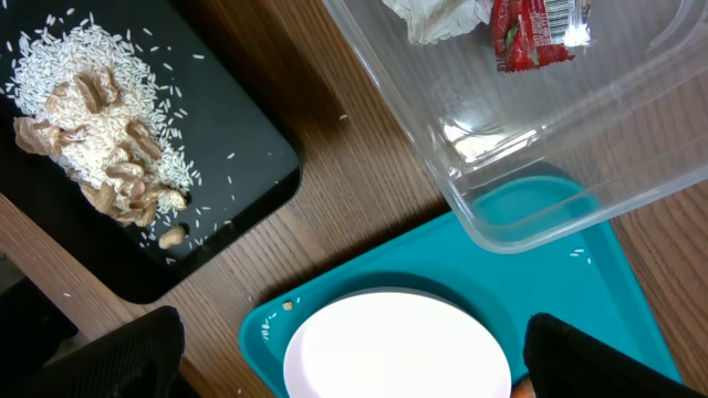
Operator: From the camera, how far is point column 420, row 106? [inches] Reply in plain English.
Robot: Seen from the camera, point column 420, row 106 lies at a depth of 9.3 inches.
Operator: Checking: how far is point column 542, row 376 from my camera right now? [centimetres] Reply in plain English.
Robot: Relative to the camera, point column 542, row 376 sits at a depth of 8.7 centimetres.
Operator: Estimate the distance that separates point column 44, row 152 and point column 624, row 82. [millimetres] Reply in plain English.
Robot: The Euclidean distance from point column 44, row 152 to point column 624, row 82 measures 402 millimetres.
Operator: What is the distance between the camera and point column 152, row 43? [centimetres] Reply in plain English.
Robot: Point column 152, row 43 lies at roughly 23.7 centimetres from the camera.
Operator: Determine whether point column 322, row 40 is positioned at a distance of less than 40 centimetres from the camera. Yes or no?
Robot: Yes.
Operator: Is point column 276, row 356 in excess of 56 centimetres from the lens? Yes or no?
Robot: No.
